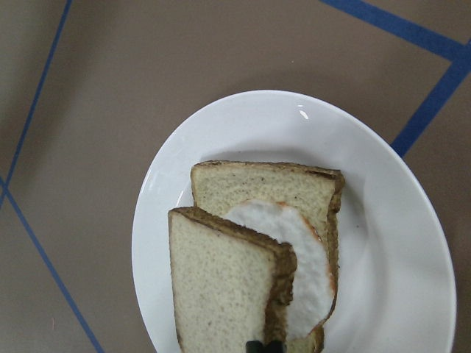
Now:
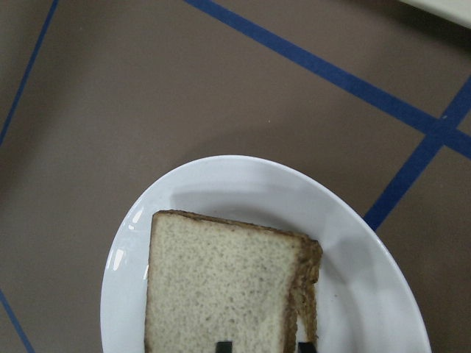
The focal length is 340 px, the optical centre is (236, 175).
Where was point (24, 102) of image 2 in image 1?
[54, 64]
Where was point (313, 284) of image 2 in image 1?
[336, 214]
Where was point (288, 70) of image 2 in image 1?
[312, 9]
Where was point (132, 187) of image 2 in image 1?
[160, 138]
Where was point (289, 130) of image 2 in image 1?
[313, 69]
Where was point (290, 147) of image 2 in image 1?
[314, 86]
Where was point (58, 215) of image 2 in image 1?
[91, 169]
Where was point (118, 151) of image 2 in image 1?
[145, 103]
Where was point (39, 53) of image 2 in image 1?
[66, 14]
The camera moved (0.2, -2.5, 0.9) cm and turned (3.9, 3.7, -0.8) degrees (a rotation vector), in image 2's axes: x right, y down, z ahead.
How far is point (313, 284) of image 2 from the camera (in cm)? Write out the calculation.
Same point in image 1: (336, 214)
Lens distortion: small
With the camera's turn undone = (336, 214) rotated by (-3.9, -3.7, 0.8) degrees = (313, 238)
Shift in y = 238 - 284 = -46 px
Pixels from centre = 238 - 175 = 63 px
Depth = (focal length * move down - pixels from centre * move ahead) / shift = (340 * (-2.5) - 63 * 0.9) / (-46) = (-850 - 56.7) / (-46) = -906.7 / (-46) = 19.7 cm
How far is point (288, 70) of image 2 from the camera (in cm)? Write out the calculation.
Same point in image 1: (312, 9)
Lens distortion: small
With the camera's turn undone = (312, 9) rotated by (-3.9, -3.7, 0.8) degrees = (289, 39)
Shift in y = 39 - 70 = -31 px
Pixels from centre = 39 - 175 = -136 px
Depth = (focal length * move down - pixels from centre * move ahead) / shift = (340 * (-2.5) - (-136) * 0.9) / (-31) = (-850 - (-122.4)) / (-31) = -727.6 / (-31) = 23.5 cm
